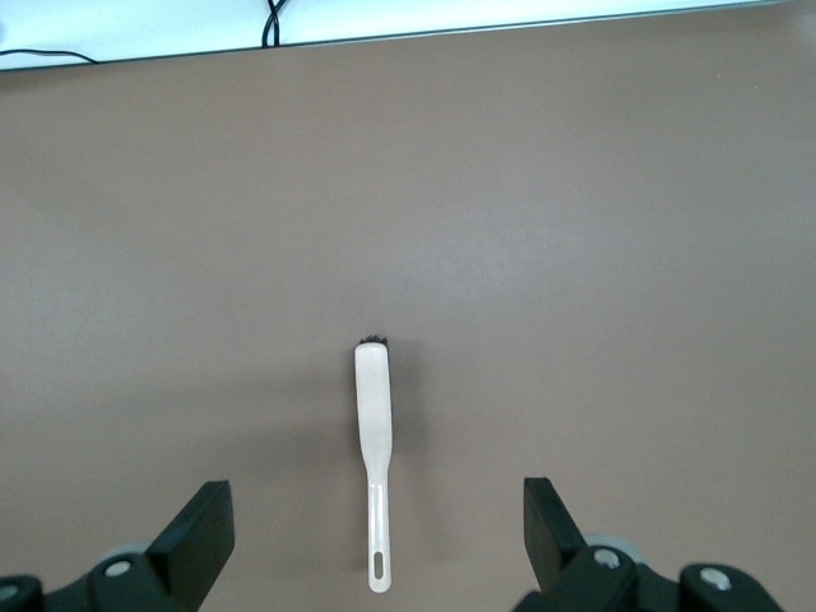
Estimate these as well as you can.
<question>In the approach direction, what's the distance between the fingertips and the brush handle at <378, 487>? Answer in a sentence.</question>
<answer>It's 15 inches.</answer>
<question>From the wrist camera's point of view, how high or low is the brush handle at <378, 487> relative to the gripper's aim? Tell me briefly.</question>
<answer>Just 8 inches down.</answer>
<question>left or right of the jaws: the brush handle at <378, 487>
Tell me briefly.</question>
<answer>Left, no doubt.</answer>
